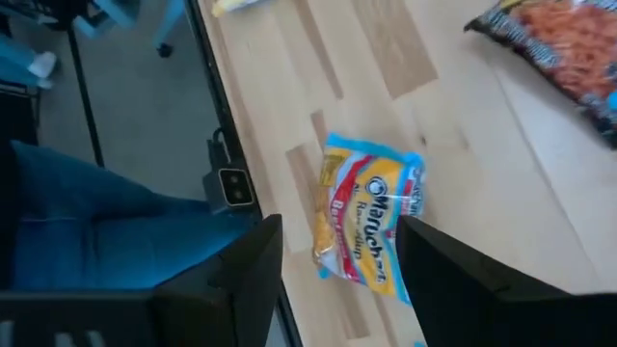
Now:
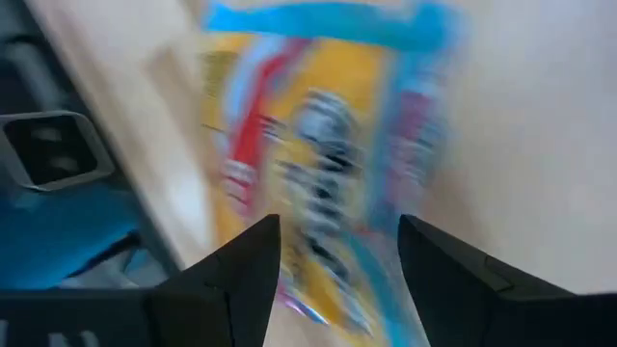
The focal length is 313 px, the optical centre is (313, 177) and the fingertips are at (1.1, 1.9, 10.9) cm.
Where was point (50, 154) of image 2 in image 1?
[234, 190]
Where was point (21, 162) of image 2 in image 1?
[225, 191]
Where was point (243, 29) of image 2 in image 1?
[345, 147]
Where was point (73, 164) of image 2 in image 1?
[241, 196]
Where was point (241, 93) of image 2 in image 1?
[344, 173]
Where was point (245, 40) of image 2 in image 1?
[347, 152]
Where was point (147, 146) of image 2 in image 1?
[277, 192]
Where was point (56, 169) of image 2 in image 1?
[236, 197]
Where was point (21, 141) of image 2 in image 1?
[226, 181]
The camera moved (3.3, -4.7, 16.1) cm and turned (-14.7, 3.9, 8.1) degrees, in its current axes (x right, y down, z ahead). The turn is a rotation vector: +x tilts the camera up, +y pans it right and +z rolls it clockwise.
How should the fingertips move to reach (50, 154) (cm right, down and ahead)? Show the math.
In image 1: (234, 190)
Lens distortion: small
With the camera's turn undone = (234, 190) rotated by (14.7, -3.9, -8.1) degrees = (206, 121)
Shift in x = 206 - 50 = 156 px
Pixels from centre = 206 - 313 = -107 px
Depth = (focal length * move right - pixels from centre * move ahead) / shift = (313 * 3.3 - (-107) * 16.1) / 156 = (1032.9 - (-1722.7)) / 156 = 2755.6 / 156 = 17.7 cm
Right of the camera ≈ -15.2 cm
Down from the camera ≈ -1.3 cm
From the fingertips = (right, down, depth) - fingertips = (-15.2, -1.3, 17.7) - (1.1, 1.9, 10.9) = (-16.3, -3.2, 6.8) cm
Between the fingers? no
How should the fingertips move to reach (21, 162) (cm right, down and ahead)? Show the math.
In image 1: (225, 191)
Lens distortion: small
With the camera's turn undone = (225, 191) rotated by (14.7, -3.9, -8.1) degrees = (197, 124)
Shift in x = 197 - 21 = 176 px
Pixels from centre = 197 - 313 = -116 px
Depth = (focal length * move right - pixels from centre * move ahead) / shift = (313 * 3.3 - (-116) * 16.1) / 176 = (1032.9 - (-1867.6)) / 176 = 2900.5 / 176 = 16.5 cm
Right of the camera ≈ -15.7 cm
Down from the camera ≈ -0.8 cm
From the fingertips = (right, down, depth) - fingertips = (-15.7, -0.8, 16.5) - (1.1, 1.9, 10.9) = (-16.8, -2.7, 5.6) cm
Between the fingers? no
